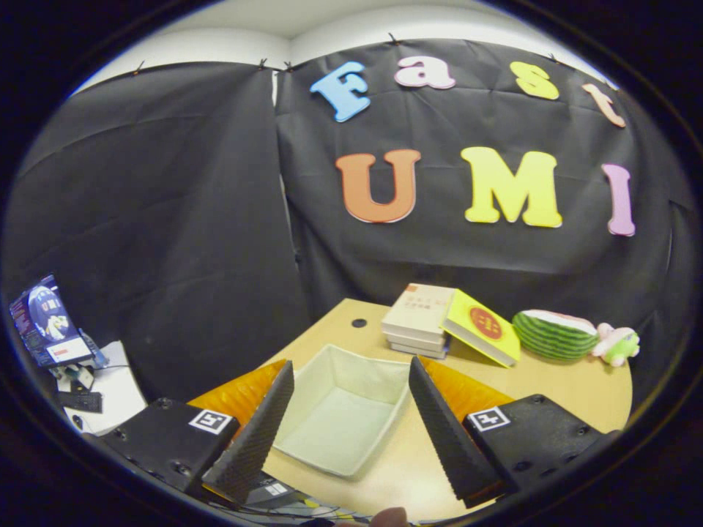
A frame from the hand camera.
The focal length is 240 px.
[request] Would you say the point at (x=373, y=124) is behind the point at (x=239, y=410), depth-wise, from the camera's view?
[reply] yes
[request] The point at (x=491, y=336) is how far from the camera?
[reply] 52.4 cm
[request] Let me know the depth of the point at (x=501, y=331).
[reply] 55.7 cm
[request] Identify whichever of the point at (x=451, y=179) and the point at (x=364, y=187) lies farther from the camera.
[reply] the point at (x=364, y=187)
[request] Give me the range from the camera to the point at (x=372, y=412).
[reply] 41.9 cm
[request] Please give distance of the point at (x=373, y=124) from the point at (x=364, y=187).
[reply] 31.2 cm
